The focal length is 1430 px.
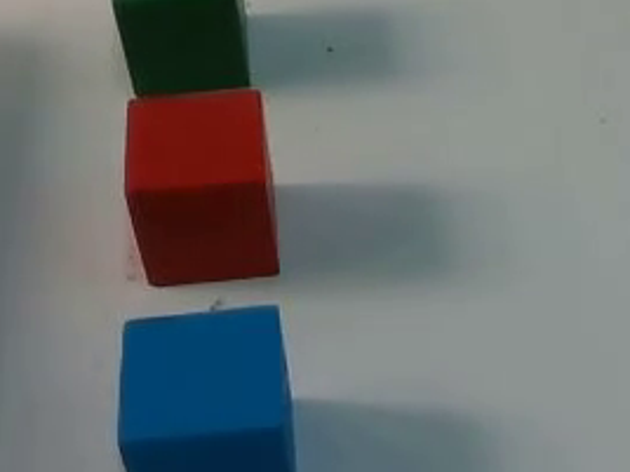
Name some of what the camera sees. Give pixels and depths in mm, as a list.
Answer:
- blue cube [208,419]: 411 mm

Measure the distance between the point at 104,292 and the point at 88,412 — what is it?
0.171 ft

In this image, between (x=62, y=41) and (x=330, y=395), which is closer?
(x=330, y=395)

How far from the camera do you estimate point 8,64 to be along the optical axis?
0.600 m

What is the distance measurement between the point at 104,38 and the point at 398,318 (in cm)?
19.4

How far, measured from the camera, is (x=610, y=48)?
0.584 metres

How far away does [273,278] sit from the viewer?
1.685 feet

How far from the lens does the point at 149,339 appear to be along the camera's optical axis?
0.432m

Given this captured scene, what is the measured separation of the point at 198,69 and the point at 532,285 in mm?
156

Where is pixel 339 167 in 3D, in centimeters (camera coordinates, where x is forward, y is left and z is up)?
(54.9, -0.9, 2.6)

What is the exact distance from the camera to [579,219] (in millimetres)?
522

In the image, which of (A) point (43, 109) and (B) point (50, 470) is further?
(A) point (43, 109)

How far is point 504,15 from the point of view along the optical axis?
23.71 inches

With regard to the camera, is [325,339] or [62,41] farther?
[62,41]

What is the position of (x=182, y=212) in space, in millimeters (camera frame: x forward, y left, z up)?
(486, 45, 8)

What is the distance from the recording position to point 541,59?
1.910ft

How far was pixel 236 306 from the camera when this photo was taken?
1.664 ft

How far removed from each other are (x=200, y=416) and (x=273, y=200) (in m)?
0.129
